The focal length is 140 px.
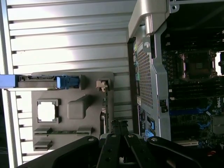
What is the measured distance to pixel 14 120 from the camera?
1.218 ft

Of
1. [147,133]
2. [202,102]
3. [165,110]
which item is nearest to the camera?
[165,110]

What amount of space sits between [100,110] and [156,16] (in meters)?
0.255

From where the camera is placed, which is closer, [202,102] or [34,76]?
[34,76]

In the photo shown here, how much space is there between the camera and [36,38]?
36.7 centimetres

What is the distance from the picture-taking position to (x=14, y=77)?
209 millimetres

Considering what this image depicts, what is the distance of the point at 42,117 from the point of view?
13.76 inches

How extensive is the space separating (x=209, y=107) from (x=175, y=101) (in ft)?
0.304

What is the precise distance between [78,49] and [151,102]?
241 mm

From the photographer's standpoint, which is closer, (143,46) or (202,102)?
(143,46)

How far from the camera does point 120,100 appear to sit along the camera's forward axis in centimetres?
37.3

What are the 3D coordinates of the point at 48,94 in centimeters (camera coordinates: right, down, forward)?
(-16.6, 2.3, 36.4)

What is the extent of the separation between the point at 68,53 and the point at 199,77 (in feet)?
1.146

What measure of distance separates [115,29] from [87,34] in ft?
0.252

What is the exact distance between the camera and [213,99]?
35.7 centimetres

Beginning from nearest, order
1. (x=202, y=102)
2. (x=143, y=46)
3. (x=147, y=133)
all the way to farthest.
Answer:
(x=143, y=46) → (x=147, y=133) → (x=202, y=102)

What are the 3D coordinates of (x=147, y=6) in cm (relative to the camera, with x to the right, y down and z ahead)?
(5.3, -11.7, 20.1)

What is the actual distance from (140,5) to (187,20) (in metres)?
0.150

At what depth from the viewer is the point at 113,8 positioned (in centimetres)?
36.3

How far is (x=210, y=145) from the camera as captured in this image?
36.0 centimetres

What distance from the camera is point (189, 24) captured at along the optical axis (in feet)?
1.064

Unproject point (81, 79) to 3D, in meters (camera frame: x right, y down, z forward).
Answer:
(-0.072, -0.016, 0.333)
